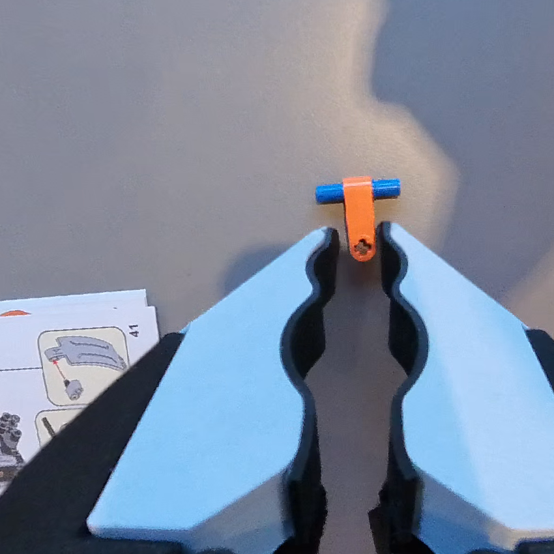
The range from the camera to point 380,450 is 16 cm.
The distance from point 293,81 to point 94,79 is 6 cm.
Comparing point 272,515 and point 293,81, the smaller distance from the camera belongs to point 272,515.
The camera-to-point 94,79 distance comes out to 16 cm.
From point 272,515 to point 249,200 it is 10 cm.
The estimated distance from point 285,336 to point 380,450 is 9 cm.
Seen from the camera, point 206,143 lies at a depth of 16 cm.
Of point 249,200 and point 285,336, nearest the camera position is point 285,336.
